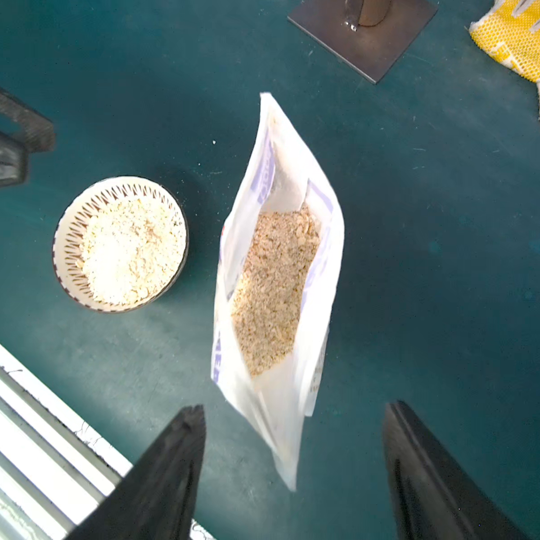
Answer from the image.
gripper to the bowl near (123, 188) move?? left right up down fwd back Left: 15.3 cm; up: 1.5 cm; forward: 21.7 cm.
